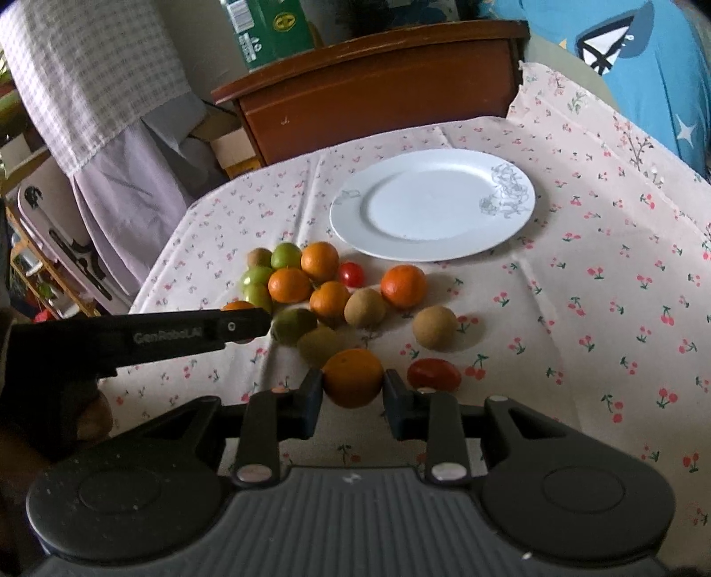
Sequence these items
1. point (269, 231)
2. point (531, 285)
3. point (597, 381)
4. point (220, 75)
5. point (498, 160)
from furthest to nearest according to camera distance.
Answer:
point (220, 75) → point (269, 231) → point (498, 160) → point (531, 285) → point (597, 381)

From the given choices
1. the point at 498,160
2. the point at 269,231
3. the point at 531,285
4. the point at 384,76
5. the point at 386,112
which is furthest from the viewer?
the point at 386,112

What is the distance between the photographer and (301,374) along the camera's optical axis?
0.719ft

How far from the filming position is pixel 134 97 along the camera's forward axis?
47.3cm

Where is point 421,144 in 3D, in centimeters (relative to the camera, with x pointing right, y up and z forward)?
(9.7, 21.6, 42.2)

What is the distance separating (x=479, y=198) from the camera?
296mm

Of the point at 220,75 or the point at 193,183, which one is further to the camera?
the point at 220,75

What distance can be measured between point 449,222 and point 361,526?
275mm

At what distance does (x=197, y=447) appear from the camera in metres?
0.06

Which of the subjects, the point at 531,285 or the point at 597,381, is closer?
the point at 597,381

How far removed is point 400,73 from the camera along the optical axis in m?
0.40

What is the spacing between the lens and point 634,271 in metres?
0.18

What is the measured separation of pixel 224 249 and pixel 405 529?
38.3 cm

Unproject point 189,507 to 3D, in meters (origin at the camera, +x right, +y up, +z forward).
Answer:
(-0.027, -0.035, 0.043)

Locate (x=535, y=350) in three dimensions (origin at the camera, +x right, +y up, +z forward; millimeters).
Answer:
(111, -32, 177)

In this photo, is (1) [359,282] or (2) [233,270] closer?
(1) [359,282]

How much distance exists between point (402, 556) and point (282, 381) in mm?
191

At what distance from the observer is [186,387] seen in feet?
0.79

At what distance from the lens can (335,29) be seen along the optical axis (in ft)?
1.48

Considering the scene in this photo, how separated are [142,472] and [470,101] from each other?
54.7 centimetres

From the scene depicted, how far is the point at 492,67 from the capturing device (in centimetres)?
37.0

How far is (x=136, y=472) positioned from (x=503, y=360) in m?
0.19

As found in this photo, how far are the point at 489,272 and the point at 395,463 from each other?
0.15 metres
